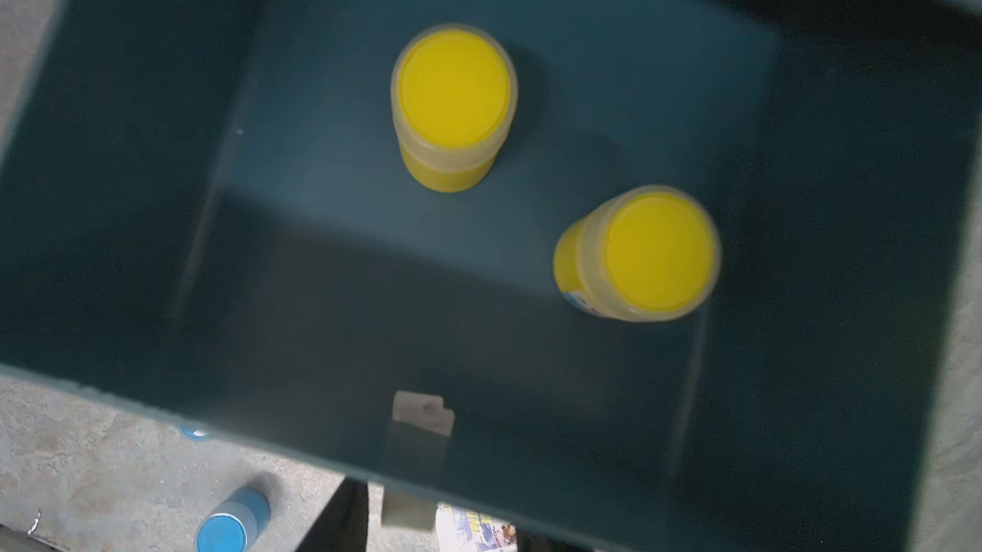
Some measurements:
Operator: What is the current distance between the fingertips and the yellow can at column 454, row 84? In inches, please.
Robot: around 3.9 inches
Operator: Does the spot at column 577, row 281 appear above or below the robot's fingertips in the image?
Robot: above
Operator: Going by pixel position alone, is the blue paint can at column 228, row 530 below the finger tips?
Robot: yes
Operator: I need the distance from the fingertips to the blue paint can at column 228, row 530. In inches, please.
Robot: around 9.0 inches
